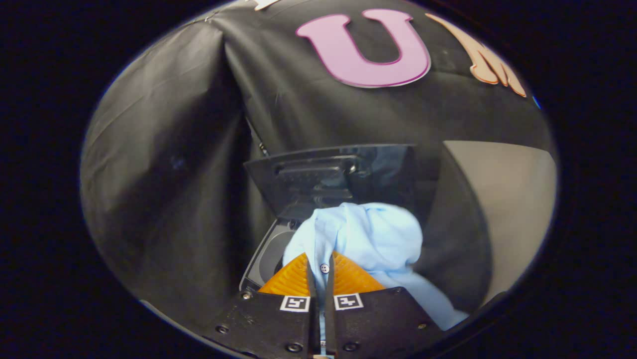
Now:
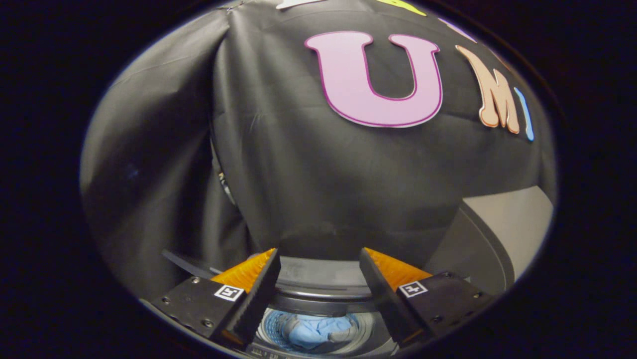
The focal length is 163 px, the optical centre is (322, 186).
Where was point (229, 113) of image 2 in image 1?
[255, 96]
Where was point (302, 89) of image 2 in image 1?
[308, 67]
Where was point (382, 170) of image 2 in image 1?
[389, 123]
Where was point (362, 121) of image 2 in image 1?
[363, 84]
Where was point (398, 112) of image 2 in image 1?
[393, 73]
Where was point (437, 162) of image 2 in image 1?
[440, 114]
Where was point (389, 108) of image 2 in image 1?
[384, 71]
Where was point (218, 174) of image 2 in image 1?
[259, 142]
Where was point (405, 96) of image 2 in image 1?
[395, 60]
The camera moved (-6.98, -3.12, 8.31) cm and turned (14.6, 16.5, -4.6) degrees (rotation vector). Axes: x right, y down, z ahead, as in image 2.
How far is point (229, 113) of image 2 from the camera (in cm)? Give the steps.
Match in image 1: (255, 96)
Lens distortion: too large to triangulate
Estimated depth ≈ 30.8 cm
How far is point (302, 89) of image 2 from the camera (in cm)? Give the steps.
Match in image 1: (308, 67)
Lens distortion: too large to triangulate
Estimated depth ≈ 29.6 cm
